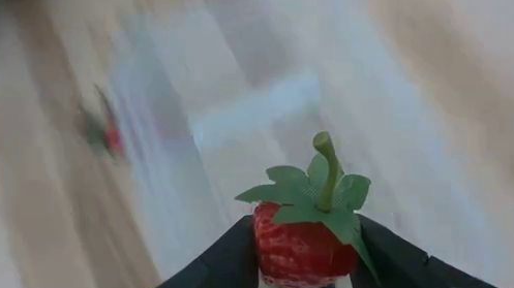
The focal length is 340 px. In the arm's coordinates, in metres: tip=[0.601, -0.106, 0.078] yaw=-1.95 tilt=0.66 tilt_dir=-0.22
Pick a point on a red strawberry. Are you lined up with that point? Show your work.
Red strawberry: at (300, 252)
Going straight down, the gripper lands at: (302, 226)
Offset right in the image ≈ 0.000 m
Offset up in the image ≈ -0.010 m
Image right, in the arm's axes = (cos(yaw), sin(yaw)) = (cos(-1.95), sin(-1.95)) = (-0.370, -0.929)
Image up, in the arm's axes = (-sin(yaw), cos(yaw)) = (0.929, -0.370)
Move = offset right × image right + offset up × image up = 0.000 × (-0.370, -0.929) + (-0.010) × (0.929, -0.370) = (-0.009, 0.004) m
Goal = tip + move = (0.601, -0.106) + (-0.009, 0.004) = (0.592, -0.102) m
Distance to move = √((-0.009)² + 0.004²) = 0.010 m
Lined up (within 0.02 m)? 0.010 < 0.02, so yes
